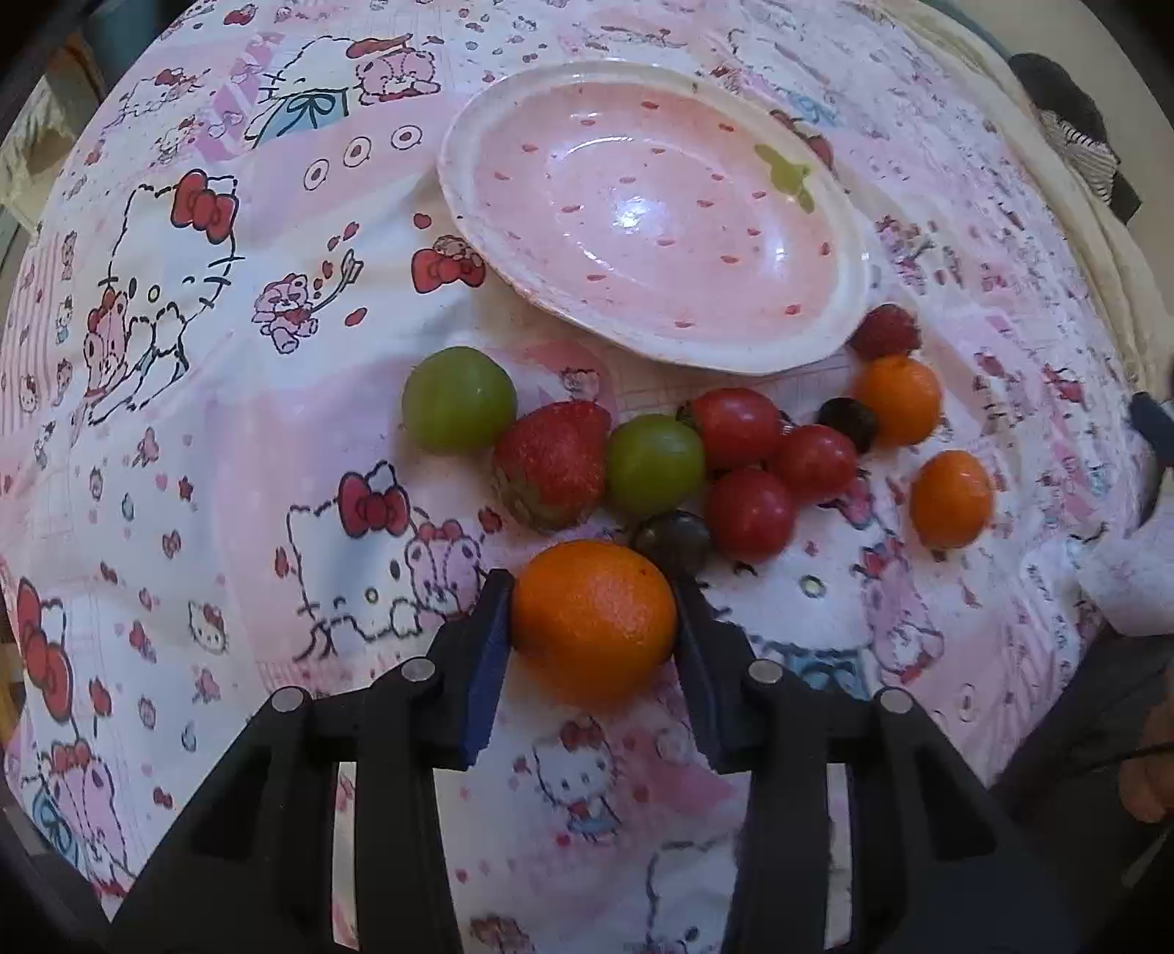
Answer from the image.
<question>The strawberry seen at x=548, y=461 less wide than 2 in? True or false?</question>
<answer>true</answer>
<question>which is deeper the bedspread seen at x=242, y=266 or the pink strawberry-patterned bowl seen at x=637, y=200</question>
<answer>pink strawberry-patterned bowl</answer>
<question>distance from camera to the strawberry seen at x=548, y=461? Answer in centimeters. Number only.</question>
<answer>11.8</answer>
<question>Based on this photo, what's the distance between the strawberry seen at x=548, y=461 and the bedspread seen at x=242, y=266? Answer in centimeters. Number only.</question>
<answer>16.0</answer>
